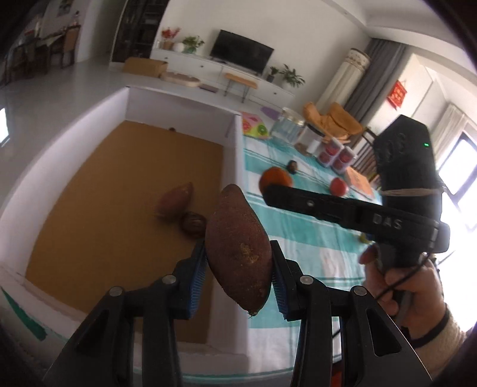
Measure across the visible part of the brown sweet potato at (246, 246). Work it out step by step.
Physical size: about 3.8 cm
Opposite edges: (210, 268), (267, 235)
Size in the image = sqrt((267 - 210)^2 + (268 - 235)^2) = 66 px
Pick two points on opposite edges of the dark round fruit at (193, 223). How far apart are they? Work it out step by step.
Physical size: about 3.9 cm
Opposite edges: (190, 237), (196, 212)
Size in the image = sqrt((196 - 190)^2 + (237 - 212)^2) = 26 px
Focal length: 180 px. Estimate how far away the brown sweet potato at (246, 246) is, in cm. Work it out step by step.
Distance = focal length * physical size / size in the image = 180 * 3.8 / 66 = 10.4 cm
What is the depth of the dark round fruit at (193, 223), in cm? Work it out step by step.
Distance = focal length * physical size / size in the image = 180 * 3.9 / 26 = 27.0 cm
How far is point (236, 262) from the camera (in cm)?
9.1
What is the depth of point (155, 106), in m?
0.387
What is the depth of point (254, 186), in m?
0.427
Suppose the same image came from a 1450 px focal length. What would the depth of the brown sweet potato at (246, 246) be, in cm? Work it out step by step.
Distance = focal length * physical size / size in the image = 1450 * 3.8 / 66 = 83.5 cm
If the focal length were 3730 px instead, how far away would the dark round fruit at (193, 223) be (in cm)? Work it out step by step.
Distance = focal length * physical size / size in the image = 3730 * 3.9 / 26 = 559.5 cm
